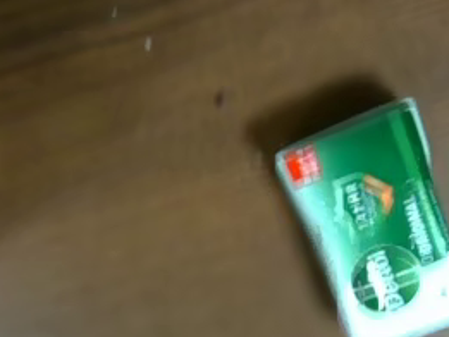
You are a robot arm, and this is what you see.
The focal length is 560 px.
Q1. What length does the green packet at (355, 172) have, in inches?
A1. 4 inches

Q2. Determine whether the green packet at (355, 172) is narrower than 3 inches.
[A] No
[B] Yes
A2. B

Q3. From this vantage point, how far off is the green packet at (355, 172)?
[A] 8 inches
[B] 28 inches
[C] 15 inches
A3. A

